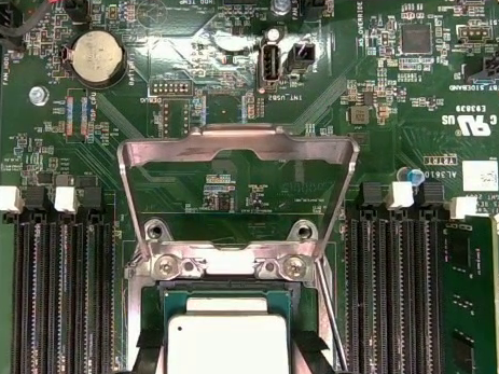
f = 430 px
Input: Give your best guess for how wide the small printed white sticker is.
Output: 13 millimetres
Input: Roughly how far is the small printed white sticker at column 479, row 175 from the motherboard at column 206, row 114 in the actual scene?
Output: 105 millimetres
Input: Give the depth of the motherboard relative to the camera.
Output: 165 millimetres
